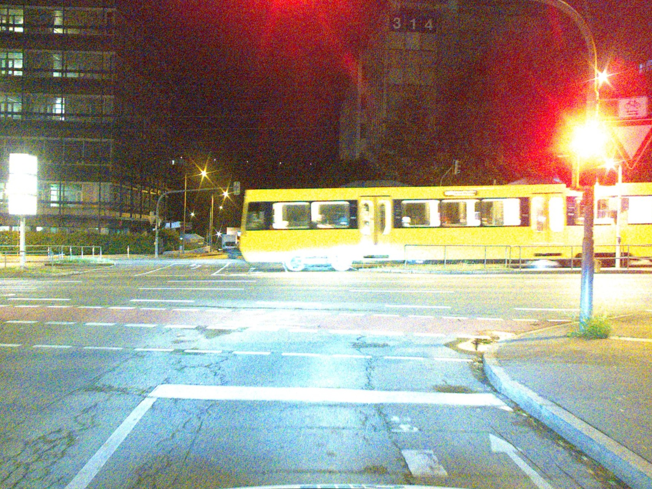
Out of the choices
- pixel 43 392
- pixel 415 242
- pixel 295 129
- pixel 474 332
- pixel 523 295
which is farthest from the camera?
pixel 295 129

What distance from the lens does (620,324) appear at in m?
11.8

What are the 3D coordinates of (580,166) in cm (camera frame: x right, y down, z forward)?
(413, -121, 1072)

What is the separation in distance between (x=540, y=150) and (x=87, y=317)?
1929 inches

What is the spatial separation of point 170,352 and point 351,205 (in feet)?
64.9

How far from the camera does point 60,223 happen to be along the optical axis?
6009cm

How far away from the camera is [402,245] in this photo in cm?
2808

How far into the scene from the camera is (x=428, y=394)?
6722 millimetres

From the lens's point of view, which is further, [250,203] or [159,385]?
[250,203]

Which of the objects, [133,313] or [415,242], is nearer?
[133,313]

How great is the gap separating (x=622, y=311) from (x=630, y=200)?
45.5 feet

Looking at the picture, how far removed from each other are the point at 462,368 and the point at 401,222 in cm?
2015

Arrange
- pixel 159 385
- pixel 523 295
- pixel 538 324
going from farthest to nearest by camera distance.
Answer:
pixel 523 295 > pixel 538 324 > pixel 159 385

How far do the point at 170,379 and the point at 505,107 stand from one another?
53445 mm

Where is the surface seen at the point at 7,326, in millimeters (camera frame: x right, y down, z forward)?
(-5449, 1334, 11207)

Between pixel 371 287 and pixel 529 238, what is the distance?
419 inches

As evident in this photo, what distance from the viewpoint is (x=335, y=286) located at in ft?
67.4

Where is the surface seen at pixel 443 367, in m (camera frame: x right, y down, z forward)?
(1.46, 1.46, 8.22)

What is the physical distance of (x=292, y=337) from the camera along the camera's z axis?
1045 cm

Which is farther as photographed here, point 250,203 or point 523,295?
point 250,203

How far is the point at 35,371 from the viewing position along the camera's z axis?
7462 millimetres

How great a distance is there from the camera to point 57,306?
14619mm

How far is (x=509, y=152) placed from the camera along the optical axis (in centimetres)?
5446
